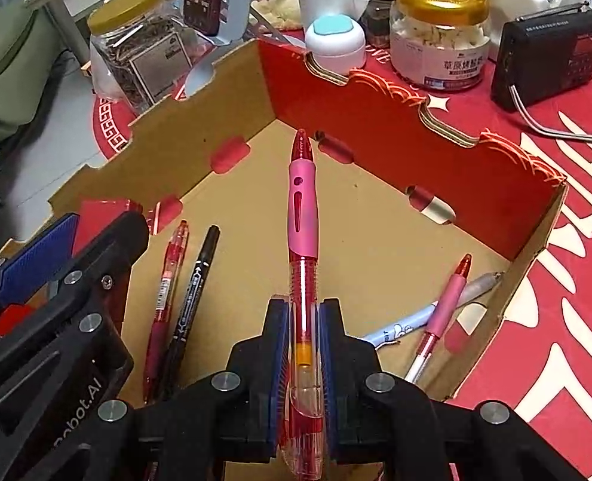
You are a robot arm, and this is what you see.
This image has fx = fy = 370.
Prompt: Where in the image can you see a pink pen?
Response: (303, 214)

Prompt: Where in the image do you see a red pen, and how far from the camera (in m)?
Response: (164, 285), 0.249 meters

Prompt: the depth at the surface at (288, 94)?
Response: 0.279 meters

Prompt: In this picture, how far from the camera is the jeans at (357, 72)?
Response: I'd need a view that shows the jeans, and this one doesn't.

